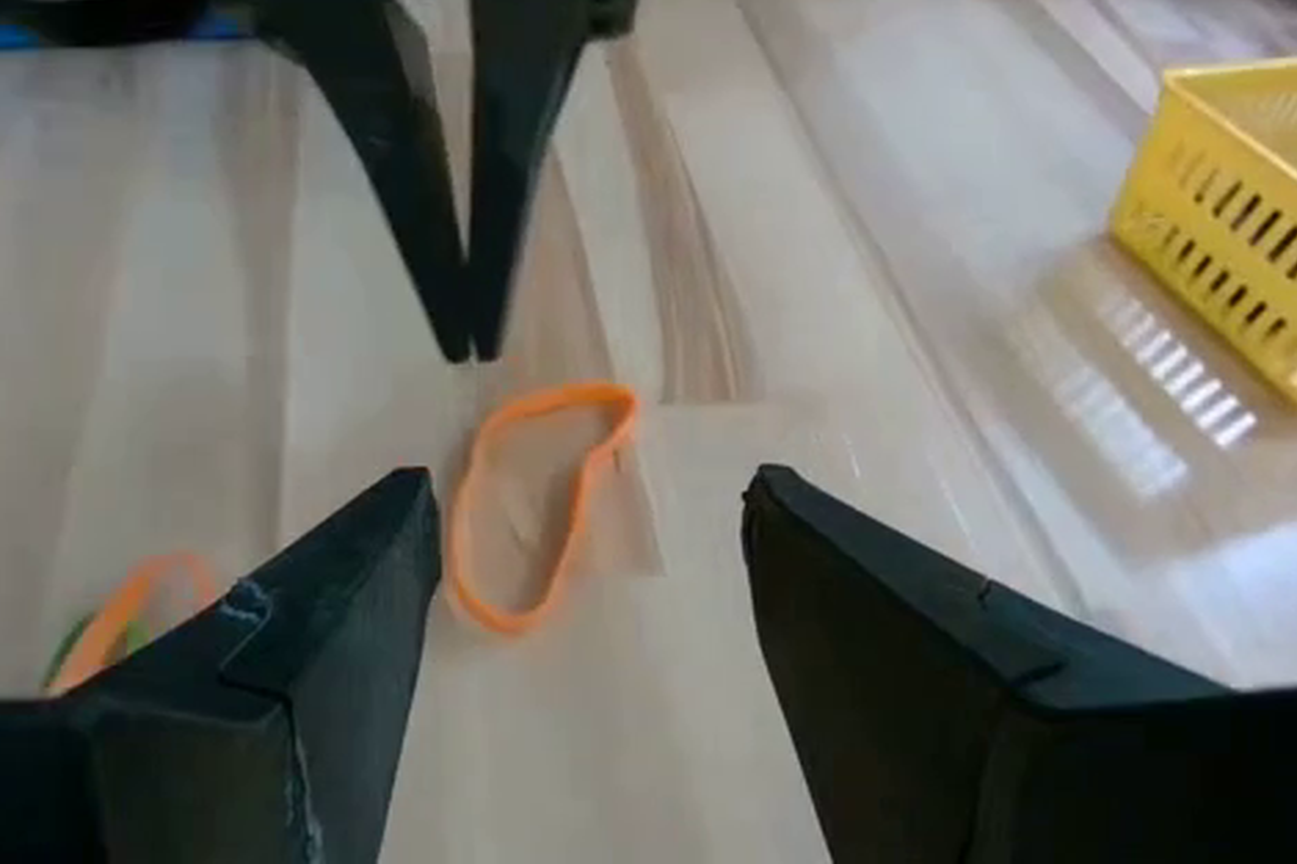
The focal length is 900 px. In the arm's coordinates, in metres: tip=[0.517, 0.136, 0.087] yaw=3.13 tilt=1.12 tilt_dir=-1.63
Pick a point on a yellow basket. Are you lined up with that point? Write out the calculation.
Yellow basket: at (1201, 227)
Spot straight below the gripper: (530, 775)
Offset right in the picture ≈ 0.210 m
Offset up in the picture ≈ 0.162 m
Picture right, in the arm's axes = (cos(yaw), sin(yaw)) = (cos(3.13), sin(3.13)) = (-1.000, 0.012)
Picture up, in the arm's axes = (-sin(yaw), cos(yaw)) = (-0.012, -1.000)
Move = offset right × picture right + offset up × picture up = 0.210 × (-1.000, 0.012) + 0.162 × (-0.012, -1.000) = (-0.212, -0.159) m
Target = tip + move = (0.517, 0.136) + (-0.212, -0.159) = (0.305, -0.023) m
Distance to move = √((-0.212)² + (-0.159)²) = 0.265 m
Lined up (within 0.02 m)? 0.265 ≥ 0.02, so no
